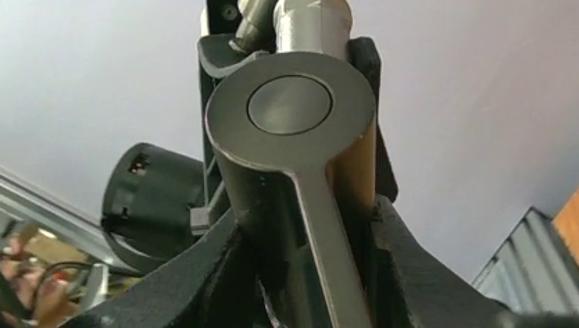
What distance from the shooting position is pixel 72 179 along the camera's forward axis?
74.3cm

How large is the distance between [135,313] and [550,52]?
61.9 centimetres

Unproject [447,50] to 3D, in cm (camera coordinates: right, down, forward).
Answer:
(16.9, -12.1, 61.9)

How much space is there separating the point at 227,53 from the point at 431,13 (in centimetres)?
40.0

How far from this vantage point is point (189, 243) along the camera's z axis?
0.34 m

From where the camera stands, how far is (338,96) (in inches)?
4.14

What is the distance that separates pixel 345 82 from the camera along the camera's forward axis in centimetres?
10.7

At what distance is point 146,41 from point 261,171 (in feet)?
1.96

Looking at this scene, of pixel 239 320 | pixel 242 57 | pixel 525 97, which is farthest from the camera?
pixel 525 97

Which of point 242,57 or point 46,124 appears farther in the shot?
point 46,124

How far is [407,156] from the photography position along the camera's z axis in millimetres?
673

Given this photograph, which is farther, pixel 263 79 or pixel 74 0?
pixel 74 0

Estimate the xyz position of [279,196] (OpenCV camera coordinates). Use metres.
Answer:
(-0.001, 0.005, 0.101)

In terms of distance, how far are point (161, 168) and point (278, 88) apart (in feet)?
0.80

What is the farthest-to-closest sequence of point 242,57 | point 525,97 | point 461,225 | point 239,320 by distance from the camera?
1. point 461,225
2. point 525,97
3. point 242,57
4. point 239,320

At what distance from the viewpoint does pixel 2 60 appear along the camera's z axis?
69.6cm

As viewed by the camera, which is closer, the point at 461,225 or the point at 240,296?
the point at 240,296

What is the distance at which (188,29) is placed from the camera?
2.126ft

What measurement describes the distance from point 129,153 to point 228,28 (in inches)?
3.82

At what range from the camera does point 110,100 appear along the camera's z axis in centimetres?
69.5

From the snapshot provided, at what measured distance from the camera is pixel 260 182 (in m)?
0.10

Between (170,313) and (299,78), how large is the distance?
0.05 m

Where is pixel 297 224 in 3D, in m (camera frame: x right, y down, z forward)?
(0.002, 0.010, 0.105)
